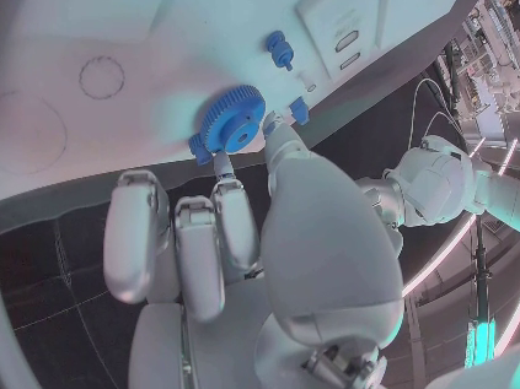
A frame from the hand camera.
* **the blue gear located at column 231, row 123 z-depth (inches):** 5
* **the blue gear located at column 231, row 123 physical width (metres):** 0.06
